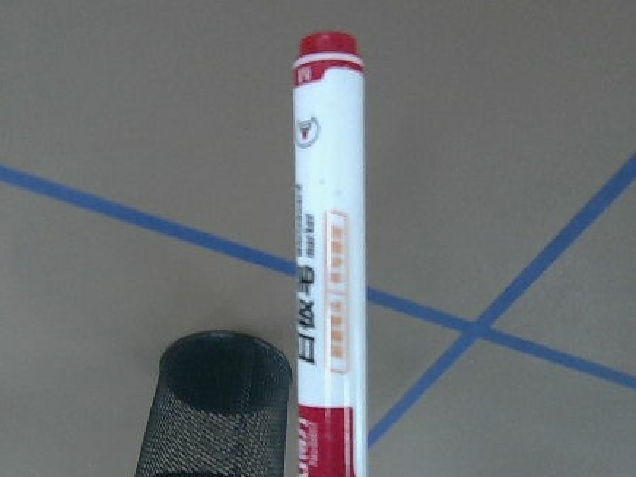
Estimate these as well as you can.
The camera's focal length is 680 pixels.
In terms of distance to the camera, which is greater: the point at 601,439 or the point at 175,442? The point at 601,439
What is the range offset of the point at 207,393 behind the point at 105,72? 7 cm
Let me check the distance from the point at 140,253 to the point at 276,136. 11 cm
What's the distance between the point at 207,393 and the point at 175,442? 3 cm
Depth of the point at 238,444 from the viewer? 35 cm
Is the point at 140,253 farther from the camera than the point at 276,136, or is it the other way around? The point at 140,253
